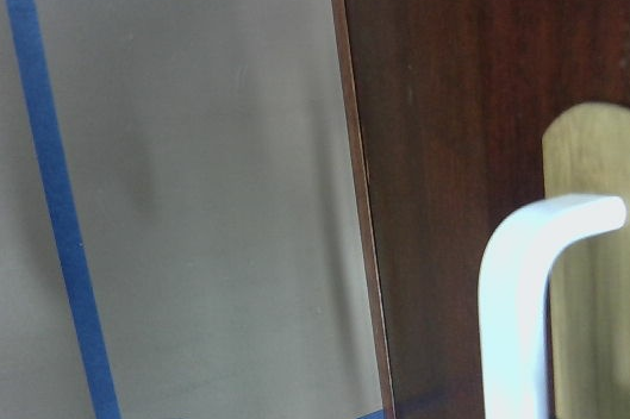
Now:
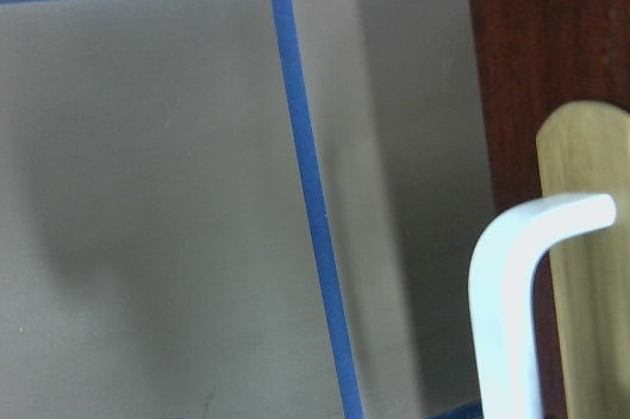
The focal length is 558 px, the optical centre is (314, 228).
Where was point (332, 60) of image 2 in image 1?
[89, 61]
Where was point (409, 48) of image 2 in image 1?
[191, 52]
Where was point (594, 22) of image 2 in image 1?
moved
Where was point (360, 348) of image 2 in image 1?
[129, 396]
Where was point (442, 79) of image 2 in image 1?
[234, 90]
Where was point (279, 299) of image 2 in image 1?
[19, 342]
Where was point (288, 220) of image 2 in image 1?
[31, 250]
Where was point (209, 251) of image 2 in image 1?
out of view
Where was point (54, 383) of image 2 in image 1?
out of view
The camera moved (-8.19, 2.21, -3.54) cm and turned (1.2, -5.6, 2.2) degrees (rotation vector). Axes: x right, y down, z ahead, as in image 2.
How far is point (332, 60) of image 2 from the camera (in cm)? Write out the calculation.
Same point in image 1: (89, 61)
Lens distortion: small
With the camera's turn undone = (89, 61) rotated by (-1.2, 5.6, -2.2) degrees = (146, 86)
Shift in x = 146 - 332 = -186 px
Pixels from centre = 146 - 314 = -168 px
Depth = (focal length · move right - pixels from centre · move ahead) / shift = (558 · (-8.19) - (-168) · (-3.54)) / (-186) = (-4570.02 - 594.72) / (-186) = -5164.74 / (-186) = 27.8 cm
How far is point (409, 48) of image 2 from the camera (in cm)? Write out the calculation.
Same point in image 1: (191, 52)
Lens distortion: small
With the camera's turn undone = (191, 52) rotated by (-1.2, 5.6, -2.2) degrees = (241, 71)
Shift in x = 241 - 409 = -168 px
Pixels from centre = 241 - 314 = -73 px
Depth = (focal length · move right - pixels from centre · move ahead) / shift = (558 · (-8.19) - (-73) · (-3.54)) / (-168) = (-4570.02 - 258.42) / (-168) = -4828.44 / (-168) = 28.7 cm
